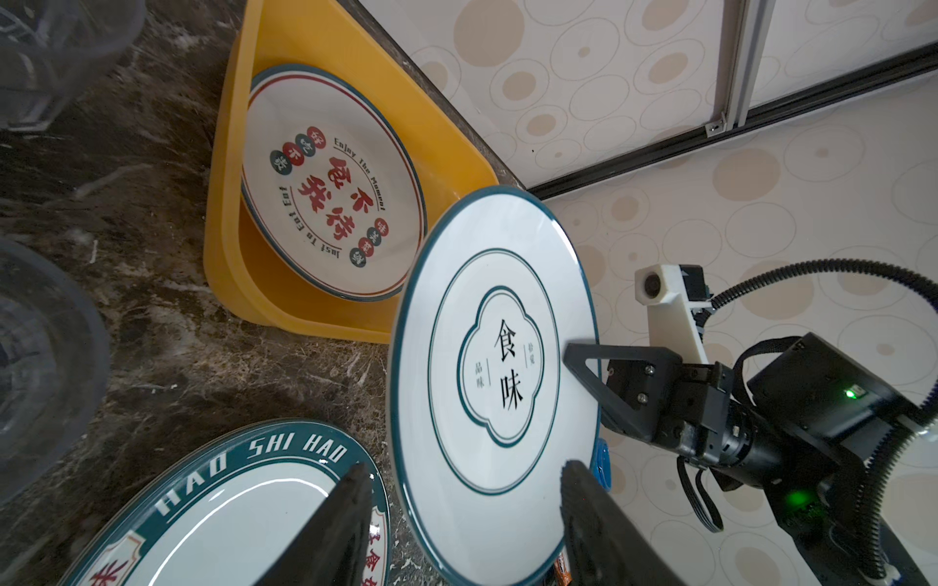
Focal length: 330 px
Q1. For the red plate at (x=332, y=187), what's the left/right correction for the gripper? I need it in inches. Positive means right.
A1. -4.5

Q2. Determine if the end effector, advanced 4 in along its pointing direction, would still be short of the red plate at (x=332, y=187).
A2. Yep.

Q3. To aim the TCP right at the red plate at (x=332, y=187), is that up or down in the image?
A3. up

